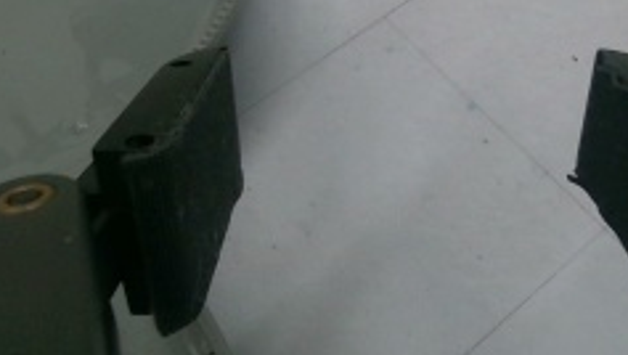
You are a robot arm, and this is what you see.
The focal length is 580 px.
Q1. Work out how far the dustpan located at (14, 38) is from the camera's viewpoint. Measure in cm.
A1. I'd say 20.2cm.

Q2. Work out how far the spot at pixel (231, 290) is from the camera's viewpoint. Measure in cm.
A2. I'd say 15.6cm.

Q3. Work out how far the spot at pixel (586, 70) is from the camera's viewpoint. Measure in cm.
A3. I'd say 16.4cm.

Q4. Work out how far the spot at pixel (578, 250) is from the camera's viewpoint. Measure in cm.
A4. I'd say 14.5cm.

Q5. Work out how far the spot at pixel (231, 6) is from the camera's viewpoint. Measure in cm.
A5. I'd say 15.5cm.

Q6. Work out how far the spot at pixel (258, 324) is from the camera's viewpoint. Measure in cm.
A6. I'd say 15.1cm.

